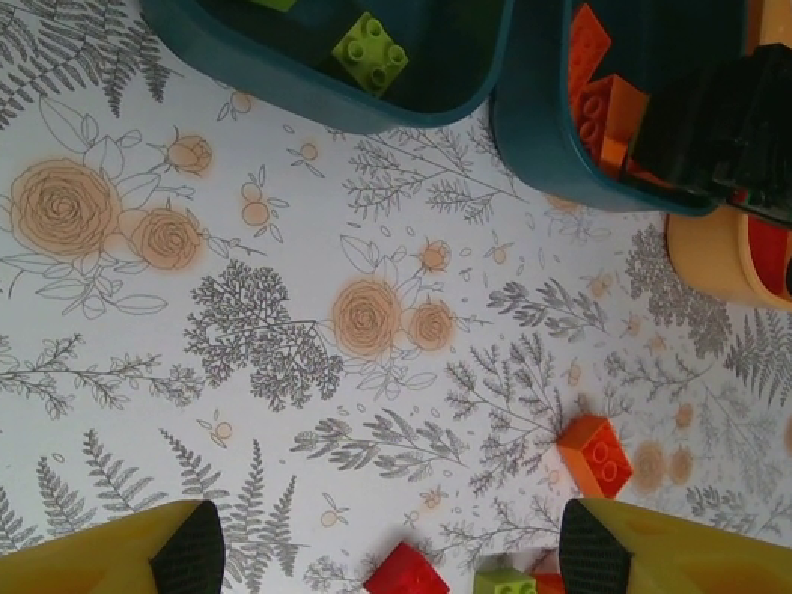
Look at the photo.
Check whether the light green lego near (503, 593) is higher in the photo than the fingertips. No.
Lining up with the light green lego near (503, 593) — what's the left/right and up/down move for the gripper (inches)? It needs 2.7 inches right and 8.5 inches down.
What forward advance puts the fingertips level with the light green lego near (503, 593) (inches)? 6.2 inches from the fingertips.
